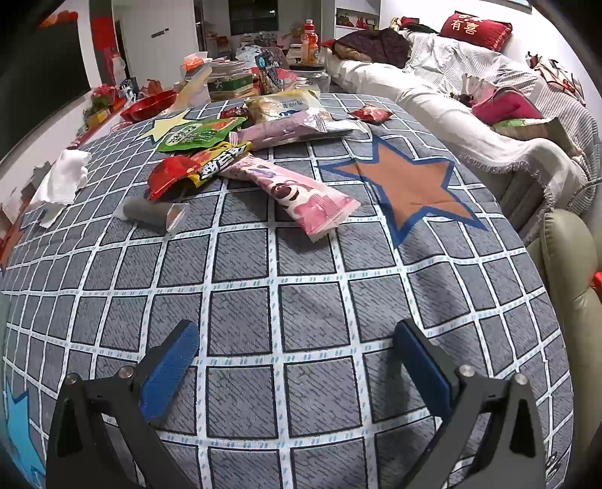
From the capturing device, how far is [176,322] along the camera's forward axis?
13.1 centimetres

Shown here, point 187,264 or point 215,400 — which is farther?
point 187,264

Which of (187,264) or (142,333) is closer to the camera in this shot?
(142,333)

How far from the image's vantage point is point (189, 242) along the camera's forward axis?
6.65 inches

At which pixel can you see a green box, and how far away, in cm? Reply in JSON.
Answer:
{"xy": [229, 84], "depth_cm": 39.5}

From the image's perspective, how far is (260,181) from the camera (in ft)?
0.60

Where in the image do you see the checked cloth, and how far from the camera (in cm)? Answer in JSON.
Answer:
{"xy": [301, 301], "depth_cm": 14.2}

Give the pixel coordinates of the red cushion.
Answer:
(476, 29)

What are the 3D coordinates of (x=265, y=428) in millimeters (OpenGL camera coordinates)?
(-17, -92, -97)

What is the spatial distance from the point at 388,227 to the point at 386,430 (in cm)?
14.8

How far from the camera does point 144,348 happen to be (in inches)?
4.65

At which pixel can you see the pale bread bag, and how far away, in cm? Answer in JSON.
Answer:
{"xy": [285, 107], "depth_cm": 25.9}

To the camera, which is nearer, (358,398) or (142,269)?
(358,398)

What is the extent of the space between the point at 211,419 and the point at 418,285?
0.16m

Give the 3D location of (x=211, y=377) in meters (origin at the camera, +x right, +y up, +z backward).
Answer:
(-0.050, -0.070, -0.113)

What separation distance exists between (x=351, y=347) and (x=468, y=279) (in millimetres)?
108

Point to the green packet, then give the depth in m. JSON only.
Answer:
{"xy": [196, 134], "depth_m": 0.261}

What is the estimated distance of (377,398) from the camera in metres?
0.10

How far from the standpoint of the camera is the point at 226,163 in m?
0.21

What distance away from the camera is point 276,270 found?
0.15 meters

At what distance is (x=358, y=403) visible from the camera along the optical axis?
0.343 feet
